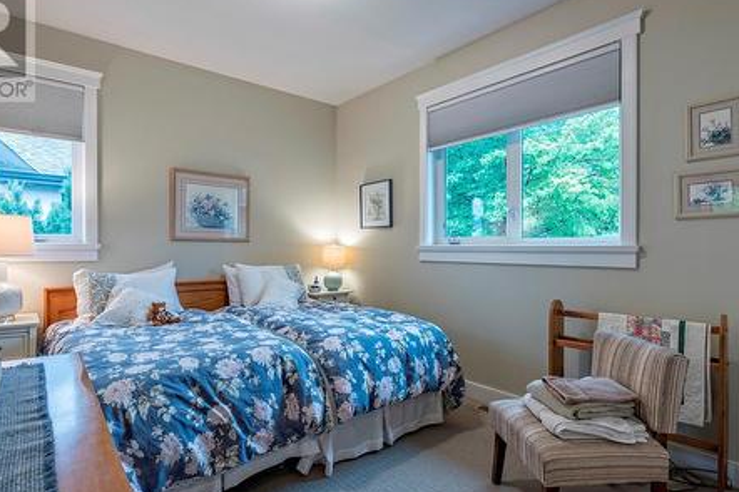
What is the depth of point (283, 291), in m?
3.39
